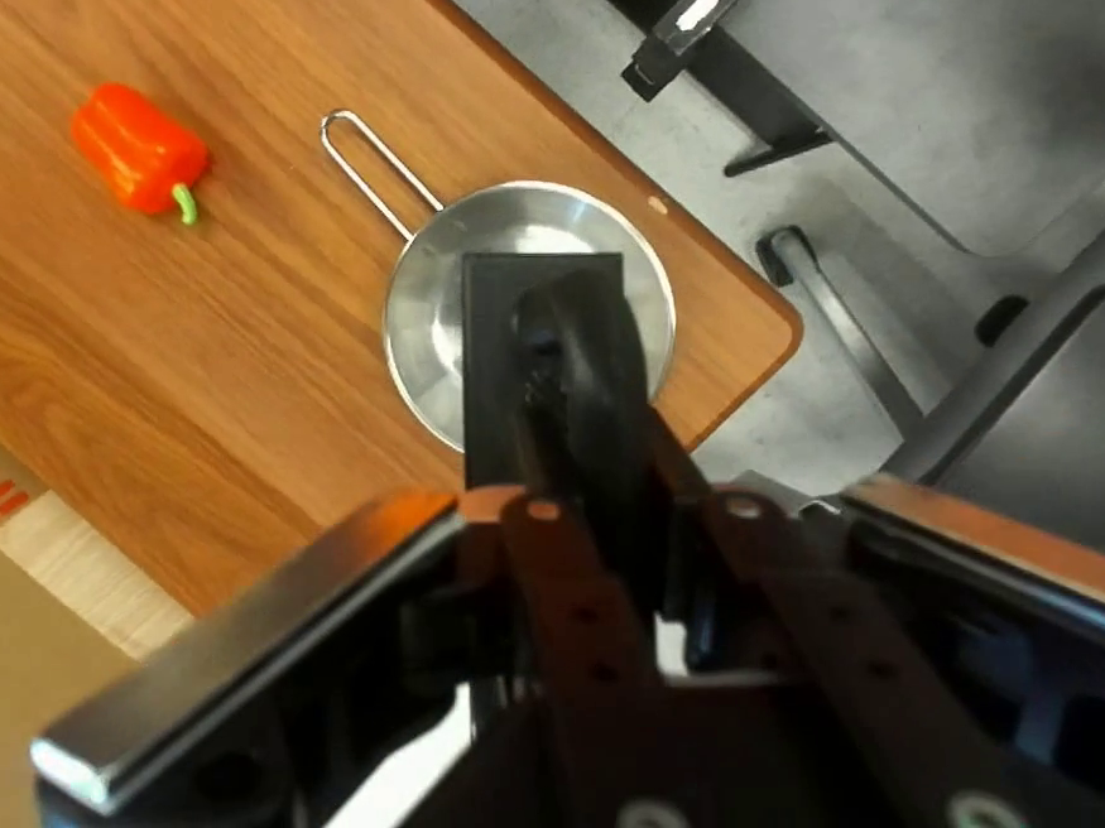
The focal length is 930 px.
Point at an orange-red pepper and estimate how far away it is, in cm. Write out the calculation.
Pixel: (139, 148)
Opposite edges: (79, 110), (191, 194)
Apparent size = √((191 − 79)² + (194 − 110)²) = 140 px
Physical size ≈ 6.4 cm
Depth = focal length × physical size ÷ apparent size = 930 × 6.4 ÷ 140 = 42.5 cm
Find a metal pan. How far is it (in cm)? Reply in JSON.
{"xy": [520, 217], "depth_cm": 44.0}
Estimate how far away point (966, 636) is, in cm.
11.0
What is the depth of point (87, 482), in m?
0.531
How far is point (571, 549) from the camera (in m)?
0.115
